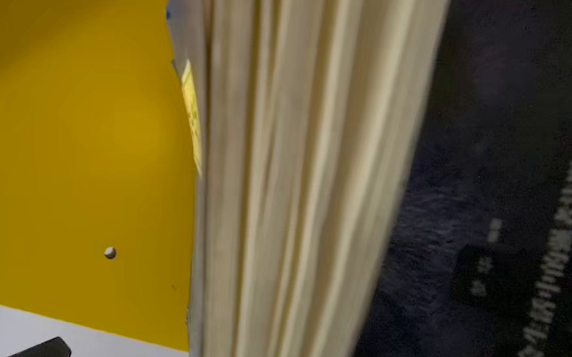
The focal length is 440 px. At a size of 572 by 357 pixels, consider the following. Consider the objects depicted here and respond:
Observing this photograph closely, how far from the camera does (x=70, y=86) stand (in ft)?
0.637

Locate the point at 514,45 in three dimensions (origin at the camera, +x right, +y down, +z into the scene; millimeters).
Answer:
(61, -33, 134)

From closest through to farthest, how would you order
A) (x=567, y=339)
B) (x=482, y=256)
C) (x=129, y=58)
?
(x=567, y=339)
(x=482, y=256)
(x=129, y=58)

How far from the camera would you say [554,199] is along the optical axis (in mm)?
114

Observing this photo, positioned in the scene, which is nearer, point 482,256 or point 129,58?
point 482,256

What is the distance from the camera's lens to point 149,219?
0.716ft

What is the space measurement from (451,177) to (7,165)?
17.7 centimetres

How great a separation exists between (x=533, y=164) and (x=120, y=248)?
0.174 metres

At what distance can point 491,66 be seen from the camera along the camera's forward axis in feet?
0.455

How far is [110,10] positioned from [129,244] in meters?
0.104

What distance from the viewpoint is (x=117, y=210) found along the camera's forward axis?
0.209 metres

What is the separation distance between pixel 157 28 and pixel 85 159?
2.69 inches

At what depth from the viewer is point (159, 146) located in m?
0.218

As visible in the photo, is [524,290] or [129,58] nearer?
[524,290]

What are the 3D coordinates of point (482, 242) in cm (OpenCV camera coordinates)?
(5.2, 1.7, 12.6)

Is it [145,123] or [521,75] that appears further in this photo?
[145,123]

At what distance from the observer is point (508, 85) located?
132mm

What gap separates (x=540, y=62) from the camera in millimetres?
126

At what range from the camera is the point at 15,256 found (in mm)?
187

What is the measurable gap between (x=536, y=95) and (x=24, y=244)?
0.654 ft

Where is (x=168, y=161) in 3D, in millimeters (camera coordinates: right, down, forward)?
(-60, -8, 221)

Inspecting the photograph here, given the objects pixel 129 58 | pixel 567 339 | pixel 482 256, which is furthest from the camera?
pixel 129 58
